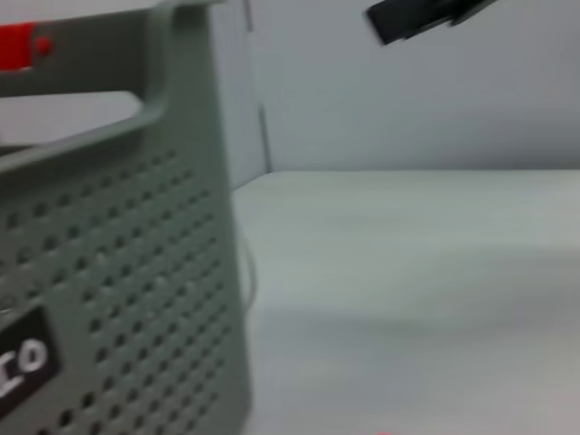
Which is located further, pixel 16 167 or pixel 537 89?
pixel 537 89

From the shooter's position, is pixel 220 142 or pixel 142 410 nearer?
pixel 142 410

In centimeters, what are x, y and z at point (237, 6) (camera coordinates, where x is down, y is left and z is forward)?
(-23.2, 5.8, 80.9)

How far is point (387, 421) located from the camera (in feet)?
1.12

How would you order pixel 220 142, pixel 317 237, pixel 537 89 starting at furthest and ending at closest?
pixel 537 89
pixel 317 237
pixel 220 142

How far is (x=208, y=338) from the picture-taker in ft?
0.96

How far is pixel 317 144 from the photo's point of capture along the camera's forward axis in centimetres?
85.5

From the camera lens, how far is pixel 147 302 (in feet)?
0.83

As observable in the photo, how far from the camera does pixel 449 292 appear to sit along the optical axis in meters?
0.48

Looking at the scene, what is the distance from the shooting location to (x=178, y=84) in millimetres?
264

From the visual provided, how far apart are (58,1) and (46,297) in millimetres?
414

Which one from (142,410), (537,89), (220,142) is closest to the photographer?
(142,410)

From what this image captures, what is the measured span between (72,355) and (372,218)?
1.507 feet

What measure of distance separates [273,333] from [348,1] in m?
0.46

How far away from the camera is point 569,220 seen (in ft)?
1.92

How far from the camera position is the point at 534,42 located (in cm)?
73.6

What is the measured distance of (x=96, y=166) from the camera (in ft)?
0.74

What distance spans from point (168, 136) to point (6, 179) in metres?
0.09

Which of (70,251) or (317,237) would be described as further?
(317,237)

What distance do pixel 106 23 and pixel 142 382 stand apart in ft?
0.60

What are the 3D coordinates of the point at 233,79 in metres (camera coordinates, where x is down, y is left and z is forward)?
(-0.151, 0.062, 0.804)

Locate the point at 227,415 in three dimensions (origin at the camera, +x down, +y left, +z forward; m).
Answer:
(0.085, 0.027, 0.312)

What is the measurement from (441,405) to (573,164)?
19.15 inches
